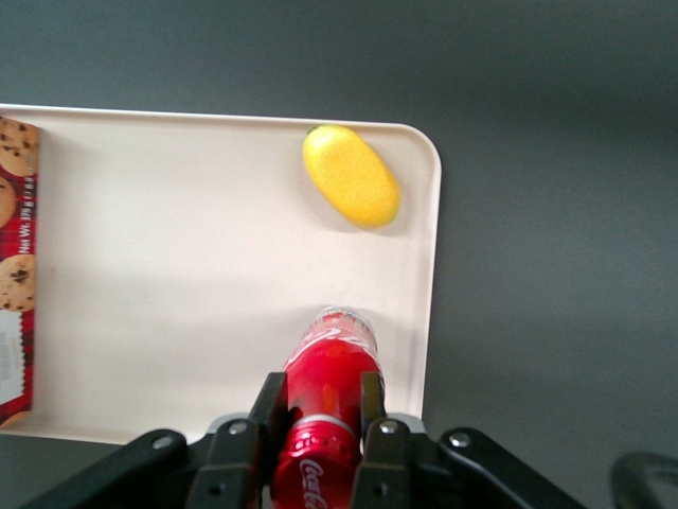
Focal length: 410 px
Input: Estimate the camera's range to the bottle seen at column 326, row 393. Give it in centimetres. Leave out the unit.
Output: 14.1
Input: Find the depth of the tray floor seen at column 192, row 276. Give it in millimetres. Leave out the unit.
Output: 327
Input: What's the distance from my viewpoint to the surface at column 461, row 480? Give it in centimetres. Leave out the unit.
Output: 9.4
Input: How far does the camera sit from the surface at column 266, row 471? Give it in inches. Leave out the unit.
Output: 4.7
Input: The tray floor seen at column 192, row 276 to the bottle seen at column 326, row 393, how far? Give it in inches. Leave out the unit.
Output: 8.7
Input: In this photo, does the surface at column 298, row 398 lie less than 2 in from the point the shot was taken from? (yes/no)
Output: no
